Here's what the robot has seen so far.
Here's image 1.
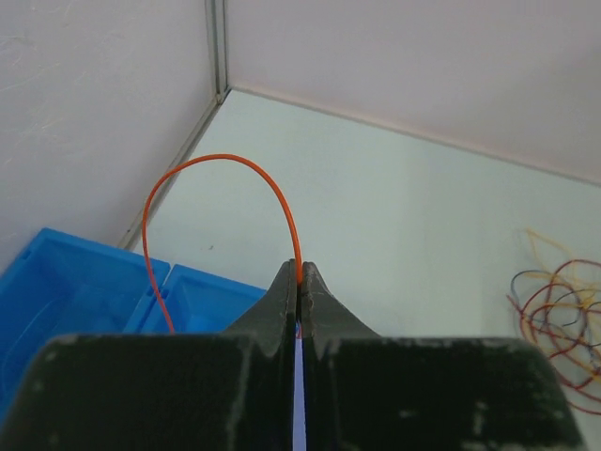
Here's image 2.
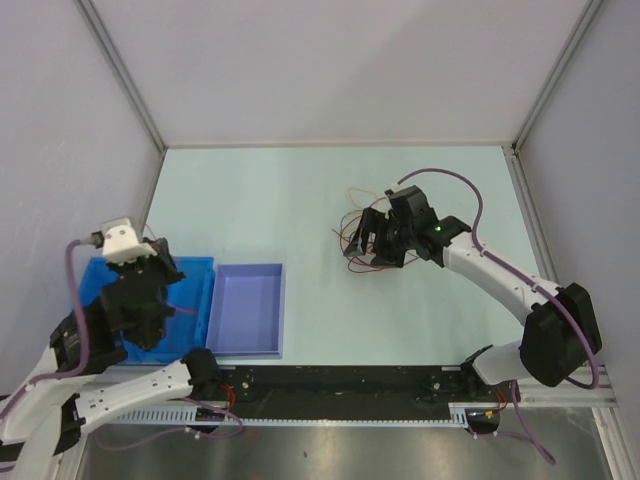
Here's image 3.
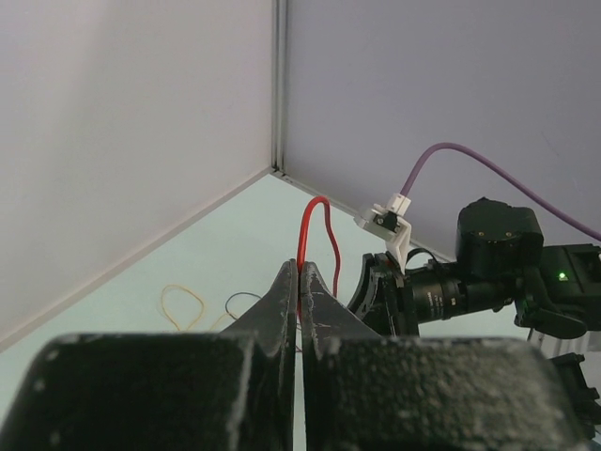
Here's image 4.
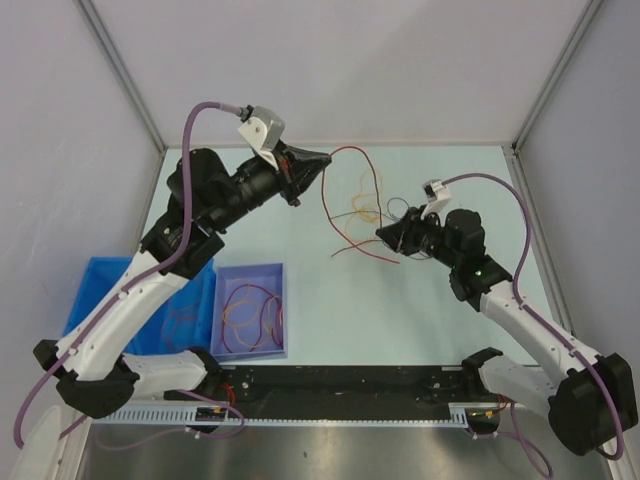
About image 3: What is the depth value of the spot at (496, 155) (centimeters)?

About 70.3 cm from the camera.

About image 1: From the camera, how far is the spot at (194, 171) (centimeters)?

Maybe 62.6 cm.

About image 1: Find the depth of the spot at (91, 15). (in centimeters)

39.4 cm or so.

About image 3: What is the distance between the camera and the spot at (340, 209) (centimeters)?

Approximately 94.4 cm.

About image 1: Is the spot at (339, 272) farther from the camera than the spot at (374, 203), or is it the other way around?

The spot at (374, 203) sits farther back.

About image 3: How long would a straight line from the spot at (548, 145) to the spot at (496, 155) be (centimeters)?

roughly 8.7 cm

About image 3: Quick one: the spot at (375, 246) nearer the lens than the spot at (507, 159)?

nope

